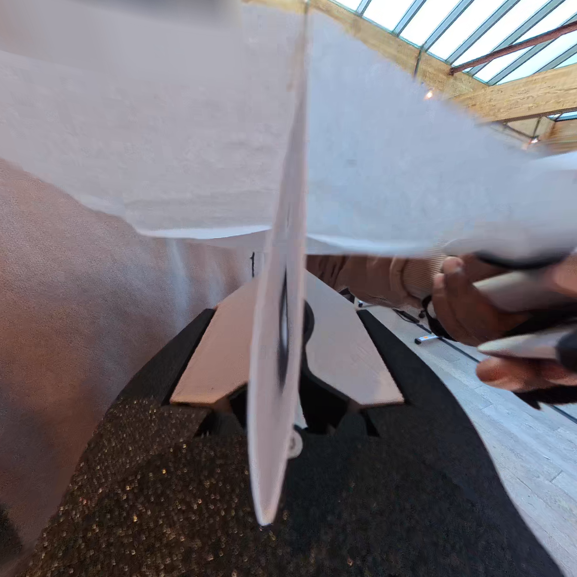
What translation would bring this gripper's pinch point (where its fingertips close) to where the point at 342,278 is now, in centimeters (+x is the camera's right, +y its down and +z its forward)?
(7.5, 0.1, 18.3)

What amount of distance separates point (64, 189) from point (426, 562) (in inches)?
4.83

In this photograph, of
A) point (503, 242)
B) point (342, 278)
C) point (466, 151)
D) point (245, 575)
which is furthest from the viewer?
point (342, 278)

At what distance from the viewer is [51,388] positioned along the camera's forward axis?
120mm

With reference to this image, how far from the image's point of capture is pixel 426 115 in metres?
0.05

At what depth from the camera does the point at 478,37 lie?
4557 millimetres

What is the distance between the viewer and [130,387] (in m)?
0.07

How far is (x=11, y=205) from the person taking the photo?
10.6 cm

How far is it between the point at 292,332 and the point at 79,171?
0.08 meters

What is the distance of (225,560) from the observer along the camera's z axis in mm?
38

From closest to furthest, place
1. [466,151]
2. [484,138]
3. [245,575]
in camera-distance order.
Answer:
[245,575], [466,151], [484,138]

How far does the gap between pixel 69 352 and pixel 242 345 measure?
0.11 metres

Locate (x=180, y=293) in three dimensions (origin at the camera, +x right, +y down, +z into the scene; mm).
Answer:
(-69, 3, 156)

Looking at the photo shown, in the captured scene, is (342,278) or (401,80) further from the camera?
(342,278)

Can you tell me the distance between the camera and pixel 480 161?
0.276 ft

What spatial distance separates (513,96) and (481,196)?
628.0 cm

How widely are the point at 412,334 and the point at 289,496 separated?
3.07 m

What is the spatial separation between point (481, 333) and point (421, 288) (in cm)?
7.7

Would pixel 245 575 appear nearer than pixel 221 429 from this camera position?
Yes

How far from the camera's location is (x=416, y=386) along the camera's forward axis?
68 mm

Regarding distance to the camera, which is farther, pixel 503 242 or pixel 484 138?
pixel 503 242

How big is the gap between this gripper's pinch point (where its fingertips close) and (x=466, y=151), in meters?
0.11

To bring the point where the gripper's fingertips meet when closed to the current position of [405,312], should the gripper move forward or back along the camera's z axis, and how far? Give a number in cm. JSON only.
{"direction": "forward", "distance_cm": 304.6}

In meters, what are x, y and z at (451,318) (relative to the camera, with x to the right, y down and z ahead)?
(0.114, 0.021, 0.169)

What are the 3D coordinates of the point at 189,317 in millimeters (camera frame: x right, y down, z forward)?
(-66, 20, 162)

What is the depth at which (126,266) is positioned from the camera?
0.13 meters

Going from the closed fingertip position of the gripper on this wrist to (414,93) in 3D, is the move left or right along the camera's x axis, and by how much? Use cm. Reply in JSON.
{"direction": "right", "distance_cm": 2.7}
